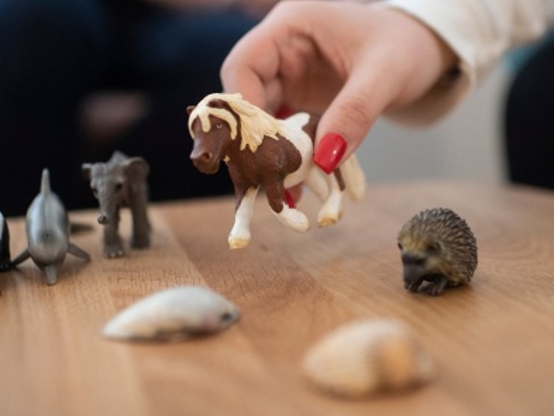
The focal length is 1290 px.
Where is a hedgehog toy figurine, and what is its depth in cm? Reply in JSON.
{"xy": [437, 251], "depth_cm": 59.9}
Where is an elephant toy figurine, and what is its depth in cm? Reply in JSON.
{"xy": [120, 195], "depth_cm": 68.8}
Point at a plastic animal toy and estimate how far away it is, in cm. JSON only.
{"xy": [267, 161], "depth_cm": 61.9}
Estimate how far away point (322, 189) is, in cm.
66.6
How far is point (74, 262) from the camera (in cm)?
68.1
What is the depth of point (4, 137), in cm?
102.5
